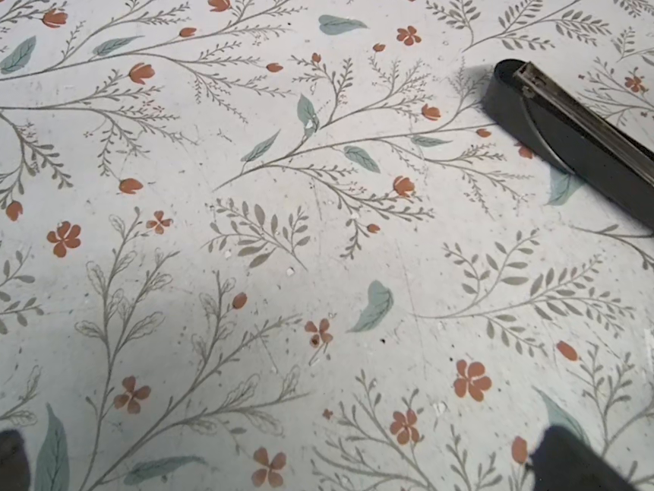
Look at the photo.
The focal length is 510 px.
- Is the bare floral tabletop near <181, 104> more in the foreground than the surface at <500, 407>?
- no
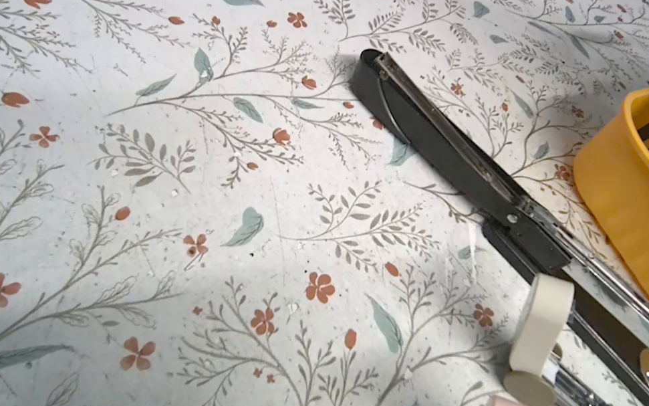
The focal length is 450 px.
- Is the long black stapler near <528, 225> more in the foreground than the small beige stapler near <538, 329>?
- no
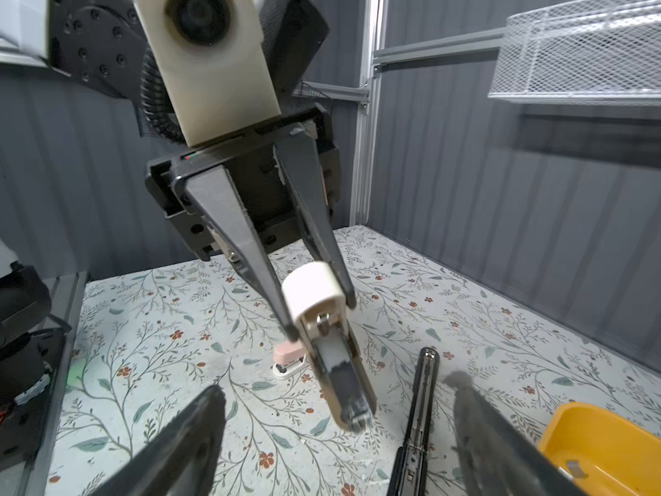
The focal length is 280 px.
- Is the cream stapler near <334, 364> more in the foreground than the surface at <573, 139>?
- yes
